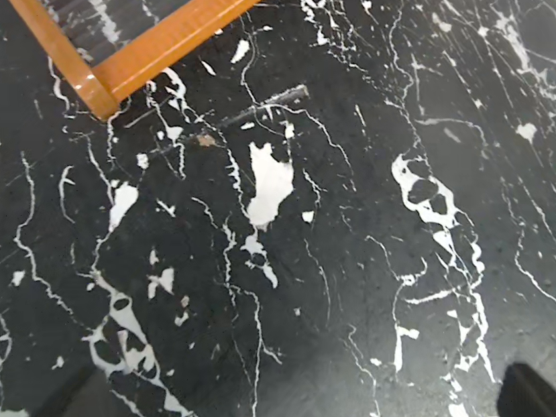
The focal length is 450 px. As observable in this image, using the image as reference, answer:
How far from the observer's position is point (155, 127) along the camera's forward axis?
24.1cm

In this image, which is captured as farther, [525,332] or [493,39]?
[493,39]

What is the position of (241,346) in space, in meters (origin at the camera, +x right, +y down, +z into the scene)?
(-0.016, 0.058, 0.223)

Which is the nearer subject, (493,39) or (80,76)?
(80,76)

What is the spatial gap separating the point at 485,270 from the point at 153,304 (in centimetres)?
16.5

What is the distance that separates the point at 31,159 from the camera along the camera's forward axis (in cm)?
23.8

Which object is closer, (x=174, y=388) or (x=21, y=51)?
(x=174, y=388)

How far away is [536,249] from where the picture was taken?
23.1cm

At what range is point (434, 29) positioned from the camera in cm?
25.3

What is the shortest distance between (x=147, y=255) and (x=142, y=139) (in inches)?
2.22

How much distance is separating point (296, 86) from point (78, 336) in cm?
15.6

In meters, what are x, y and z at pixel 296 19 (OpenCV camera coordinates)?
(0.011, -0.105, 0.253)

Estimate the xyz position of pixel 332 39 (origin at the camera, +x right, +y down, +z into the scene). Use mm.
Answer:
(32, -93, 251)

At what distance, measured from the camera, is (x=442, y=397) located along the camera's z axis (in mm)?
220

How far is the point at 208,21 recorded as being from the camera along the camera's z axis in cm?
22.8

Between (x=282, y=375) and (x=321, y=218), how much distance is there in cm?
7.1

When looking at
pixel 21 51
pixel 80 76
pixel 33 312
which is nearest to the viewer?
pixel 80 76

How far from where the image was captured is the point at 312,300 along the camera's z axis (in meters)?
0.23

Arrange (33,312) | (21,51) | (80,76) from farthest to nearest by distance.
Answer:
(21,51) → (33,312) → (80,76)

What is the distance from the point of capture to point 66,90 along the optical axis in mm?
244

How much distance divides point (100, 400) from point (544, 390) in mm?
85

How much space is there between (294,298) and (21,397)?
125 millimetres

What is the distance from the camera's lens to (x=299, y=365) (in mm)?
222
